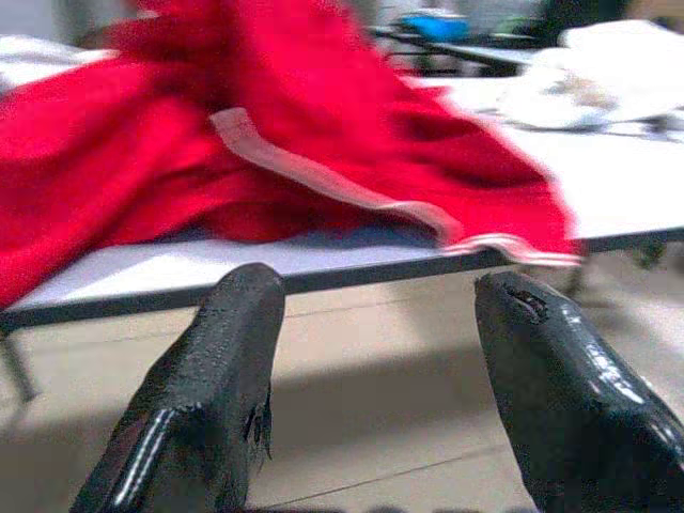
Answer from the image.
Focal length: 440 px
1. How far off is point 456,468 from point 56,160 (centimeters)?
about 89 cm
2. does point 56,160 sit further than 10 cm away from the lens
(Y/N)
Y
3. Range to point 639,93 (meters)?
about 0.60 m
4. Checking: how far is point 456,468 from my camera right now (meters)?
about 0.88 m
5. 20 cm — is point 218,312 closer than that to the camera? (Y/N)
Y
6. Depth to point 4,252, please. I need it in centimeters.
about 23 cm
